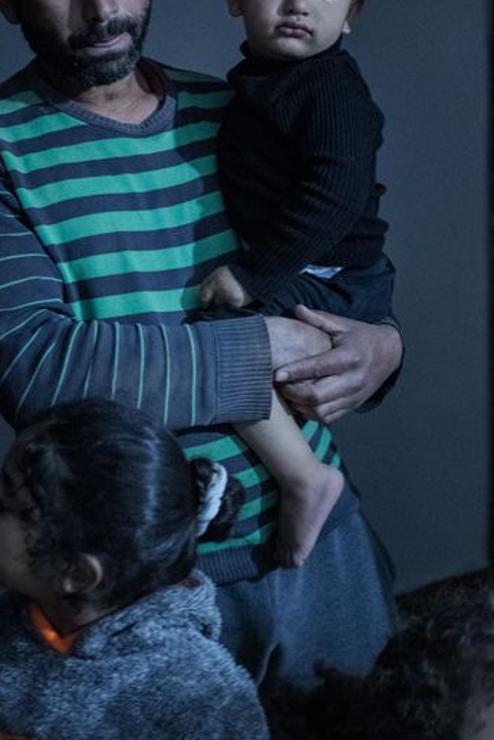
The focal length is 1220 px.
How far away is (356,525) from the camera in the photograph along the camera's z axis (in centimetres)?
161

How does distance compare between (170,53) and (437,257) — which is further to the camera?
(437,257)

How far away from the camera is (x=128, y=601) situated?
1.34 meters

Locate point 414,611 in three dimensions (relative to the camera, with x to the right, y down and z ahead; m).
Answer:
(0.19, 0.28, 1.45)

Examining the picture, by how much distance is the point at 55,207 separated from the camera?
4.51 feet

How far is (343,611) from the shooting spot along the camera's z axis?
155cm

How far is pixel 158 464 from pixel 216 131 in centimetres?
48

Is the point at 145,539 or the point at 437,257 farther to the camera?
the point at 437,257

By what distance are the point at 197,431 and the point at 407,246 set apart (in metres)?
2.28

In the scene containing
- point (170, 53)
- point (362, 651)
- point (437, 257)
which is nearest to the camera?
point (362, 651)

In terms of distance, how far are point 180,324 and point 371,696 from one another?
46cm

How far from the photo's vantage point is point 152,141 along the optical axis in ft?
4.82

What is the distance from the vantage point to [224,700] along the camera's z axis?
4.23 ft

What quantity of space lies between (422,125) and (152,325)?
7.86ft

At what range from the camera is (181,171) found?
1.48m

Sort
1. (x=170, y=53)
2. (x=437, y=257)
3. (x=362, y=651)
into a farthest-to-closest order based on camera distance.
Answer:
1. (x=437, y=257)
2. (x=170, y=53)
3. (x=362, y=651)

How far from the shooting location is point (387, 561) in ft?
5.48

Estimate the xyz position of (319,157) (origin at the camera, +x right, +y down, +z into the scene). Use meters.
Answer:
(0.09, -0.26, 1.51)

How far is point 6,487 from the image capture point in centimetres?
134

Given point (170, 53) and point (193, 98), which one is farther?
point (170, 53)

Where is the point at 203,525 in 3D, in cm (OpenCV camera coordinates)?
(-5, 17, 138)

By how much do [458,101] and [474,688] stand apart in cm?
267

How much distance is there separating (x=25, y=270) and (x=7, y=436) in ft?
5.69
